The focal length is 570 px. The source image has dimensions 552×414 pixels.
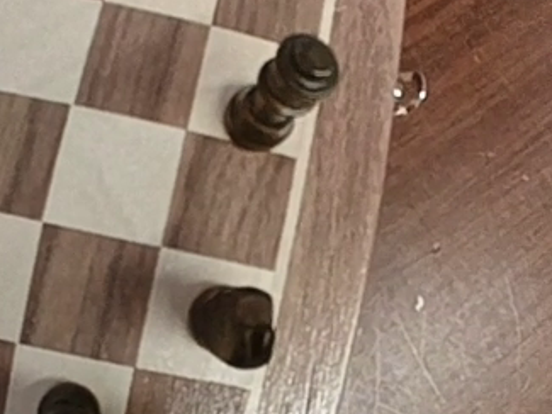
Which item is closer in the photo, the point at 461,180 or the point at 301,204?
the point at 301,204

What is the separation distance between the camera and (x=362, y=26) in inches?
6.39

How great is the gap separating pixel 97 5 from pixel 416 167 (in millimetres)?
112

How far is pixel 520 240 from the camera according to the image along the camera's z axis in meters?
0.198

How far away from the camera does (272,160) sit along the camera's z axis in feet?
0.490

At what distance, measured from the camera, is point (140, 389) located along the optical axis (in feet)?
0.434

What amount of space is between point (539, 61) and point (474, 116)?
45mm

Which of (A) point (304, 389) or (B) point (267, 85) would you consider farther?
(A) point (304, 389)

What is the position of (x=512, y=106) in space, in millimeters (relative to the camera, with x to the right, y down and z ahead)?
(90, -40, 204)

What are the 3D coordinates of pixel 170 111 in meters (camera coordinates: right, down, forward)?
(-0.026, -0.025, 0.143)

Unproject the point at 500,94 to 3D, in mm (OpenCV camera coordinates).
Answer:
(85, -44, 203)

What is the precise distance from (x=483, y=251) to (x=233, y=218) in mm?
97

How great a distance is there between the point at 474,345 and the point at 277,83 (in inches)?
4.91

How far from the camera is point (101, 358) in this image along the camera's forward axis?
0.131m

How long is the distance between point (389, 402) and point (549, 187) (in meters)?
0.103

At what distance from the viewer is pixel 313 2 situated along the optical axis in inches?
6.26

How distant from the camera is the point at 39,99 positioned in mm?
134

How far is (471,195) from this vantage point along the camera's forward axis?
0.194 m

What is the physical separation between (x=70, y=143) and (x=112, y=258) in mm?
31

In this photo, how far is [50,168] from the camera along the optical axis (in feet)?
0.436

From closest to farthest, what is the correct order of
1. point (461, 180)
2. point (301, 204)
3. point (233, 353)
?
1. point (233, 353)
2. point (301, 204)
3. point (461, 180)

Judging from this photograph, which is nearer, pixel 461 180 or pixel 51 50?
pixel 51 50

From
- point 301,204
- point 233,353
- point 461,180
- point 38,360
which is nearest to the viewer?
point 233,353
